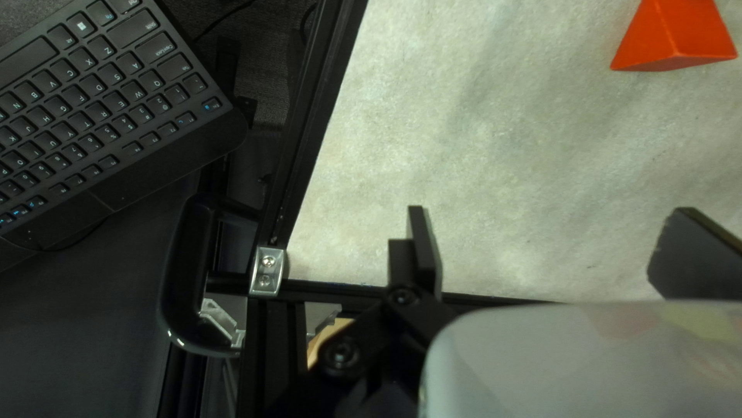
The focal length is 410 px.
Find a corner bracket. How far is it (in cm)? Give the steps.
Position in the image: (267, 270)
Edge pixels: (263, 296), (271, 247)
Apparent size = √((271 − 263)² + (296 − 247)²) = 50 px
Actual size ≈ 3.4 cm
Depth = focal length × actual size / apparent size = 410 × 3.4 / 50 = 27.9 cm
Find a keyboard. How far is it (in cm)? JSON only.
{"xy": [101, 115], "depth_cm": 36.0}
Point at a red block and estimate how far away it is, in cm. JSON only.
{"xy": [673, 35], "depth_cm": 20.2}
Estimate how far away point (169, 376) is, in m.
0.56
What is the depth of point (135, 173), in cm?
41.0
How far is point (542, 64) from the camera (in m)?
0.23
